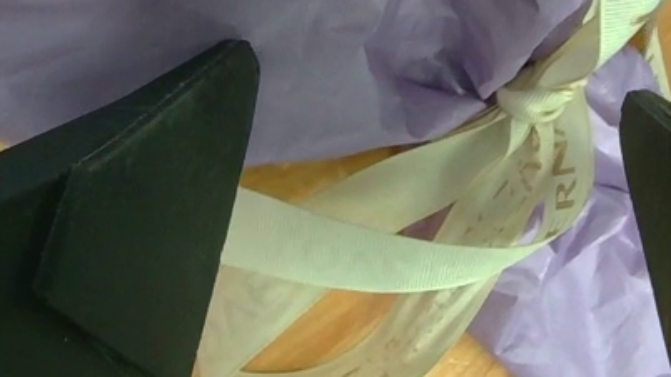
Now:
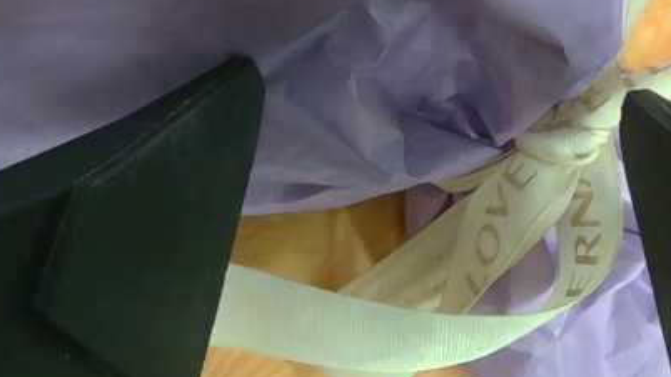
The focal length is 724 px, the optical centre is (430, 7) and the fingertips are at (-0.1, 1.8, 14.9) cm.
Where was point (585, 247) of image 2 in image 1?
[563, 194]
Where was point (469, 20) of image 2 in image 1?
out of view
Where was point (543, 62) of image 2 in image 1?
[516, 9]
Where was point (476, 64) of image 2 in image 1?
[457, 20]
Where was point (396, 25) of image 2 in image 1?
out of view
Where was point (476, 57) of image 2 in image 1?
[457, 13]
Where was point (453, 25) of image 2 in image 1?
out of view
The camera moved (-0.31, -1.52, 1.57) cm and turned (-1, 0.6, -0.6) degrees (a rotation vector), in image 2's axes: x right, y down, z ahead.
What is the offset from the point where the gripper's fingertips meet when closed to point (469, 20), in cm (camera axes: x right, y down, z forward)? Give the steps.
In image 1: out of view, so can't triangulate
Depth by eye ≈ 13.9 cm
Right of the camera = (x − centre x) × depth ÷ focal length = (469 − 430) × 13.9 ÷ 724 = 0.7 cm
Down from the camera = (y − centre y) × depth ÷ focal length = (20 − 7) × 13.9 ÷ 724 = 0.2 cm
From the fingertips = (right, down, depth) − fingertips = (0.7, 0.2, 13.9) − (-0.1, 1.8, 14.9) = (0.8, -1.6, -1.0) cm
Between the fingers? no
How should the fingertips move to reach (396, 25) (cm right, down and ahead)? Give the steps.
In image 1: out of view, so can't triangulate
Depth by eye ≈ 14.0 cm
Right of the camera = (x − centre x) × depth ÷ focal length = (396 − 430) × 14.0 ÷ 724 = -0.7 cm
Down from the camera = (y − centre y) × depth ÷ focal length = (25 − 7) × 14.0 ÷ 724 = 0.3 cm
From the fingertips = (right, down, depth) − fingertips = (-0.7, 0.3, 14.0) − (-0.1, 1.8, 14.9) = (-0.6, -1.5, -0.9) cm
Between the fingers? maybe
